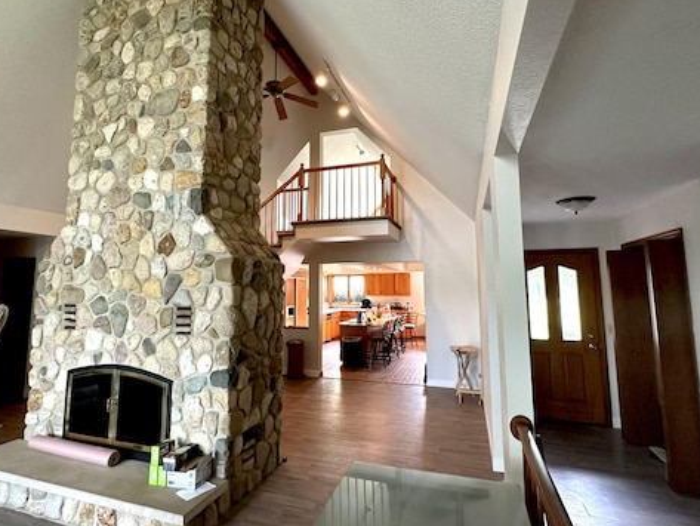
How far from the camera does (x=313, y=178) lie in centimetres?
748

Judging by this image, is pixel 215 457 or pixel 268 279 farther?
pixel 268 279

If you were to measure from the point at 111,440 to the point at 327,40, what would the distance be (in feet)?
12.7

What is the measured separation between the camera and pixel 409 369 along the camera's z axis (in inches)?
321

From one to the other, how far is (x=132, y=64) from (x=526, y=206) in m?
4.08

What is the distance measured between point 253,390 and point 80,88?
3.21m

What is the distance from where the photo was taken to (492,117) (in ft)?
6.99

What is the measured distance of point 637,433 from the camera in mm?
4410

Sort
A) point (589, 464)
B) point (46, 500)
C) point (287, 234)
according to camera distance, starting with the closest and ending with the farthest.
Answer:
point (46, 500) < point (589, 464) < point (287, 234)

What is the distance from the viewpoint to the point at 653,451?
4237 mm

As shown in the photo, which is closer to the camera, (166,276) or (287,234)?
(166,276)

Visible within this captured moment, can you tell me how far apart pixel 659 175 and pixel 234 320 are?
348 cm

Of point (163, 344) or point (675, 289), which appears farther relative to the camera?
point (675, 289)

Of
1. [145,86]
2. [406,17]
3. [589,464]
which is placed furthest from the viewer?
[589,464]

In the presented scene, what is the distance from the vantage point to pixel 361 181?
7.71 meters

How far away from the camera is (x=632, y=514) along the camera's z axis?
10.1 feet

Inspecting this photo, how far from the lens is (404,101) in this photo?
9.40 feet

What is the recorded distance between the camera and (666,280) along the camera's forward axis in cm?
352

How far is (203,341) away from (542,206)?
3.60 m

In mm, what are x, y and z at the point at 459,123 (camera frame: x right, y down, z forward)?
(741, -962, 2566)

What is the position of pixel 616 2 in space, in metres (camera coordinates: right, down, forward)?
(0.85, -0.84, 1.20)

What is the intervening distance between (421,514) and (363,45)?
280 cm

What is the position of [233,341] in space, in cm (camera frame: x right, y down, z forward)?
(-85, 55, 269)
